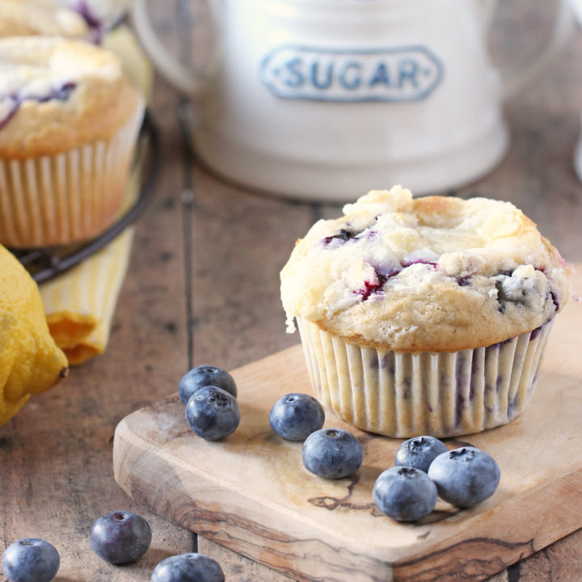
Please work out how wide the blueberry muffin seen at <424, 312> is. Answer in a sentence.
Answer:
The blueberry muffin seen at <424, 312> is roughly 7.2 cm across.
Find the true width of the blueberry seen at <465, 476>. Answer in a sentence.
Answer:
The blueberry seen at <465, 476> has a width of 1.7 cm.
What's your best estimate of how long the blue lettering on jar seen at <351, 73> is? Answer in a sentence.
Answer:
Physically, the blue lettering on jar seen at <351, 73> is about 6.4 cm in length.
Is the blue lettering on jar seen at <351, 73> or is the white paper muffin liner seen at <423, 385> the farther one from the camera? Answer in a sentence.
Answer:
Of the blue lettering on jar seen at <351, 73> and the white paper muffin liner seen at <423, 385>, the more remote from the camera is the blue lettering on jar.
